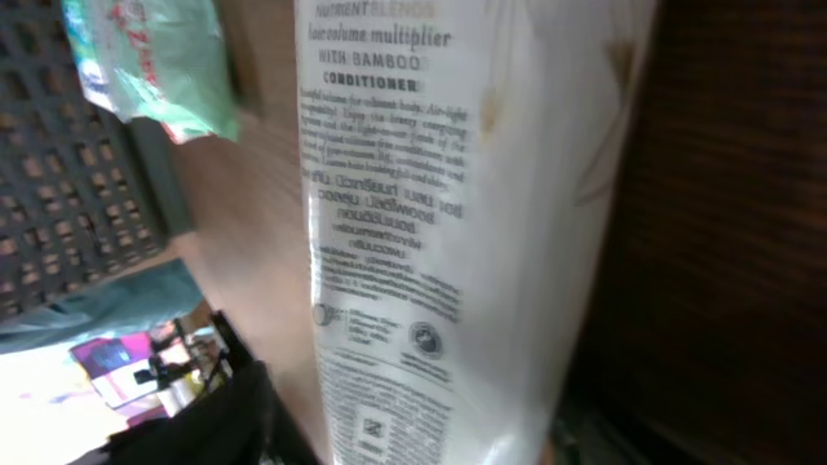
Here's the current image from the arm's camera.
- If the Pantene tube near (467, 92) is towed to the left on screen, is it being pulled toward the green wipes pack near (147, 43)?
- yes
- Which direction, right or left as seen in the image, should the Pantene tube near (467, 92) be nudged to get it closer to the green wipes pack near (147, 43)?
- left
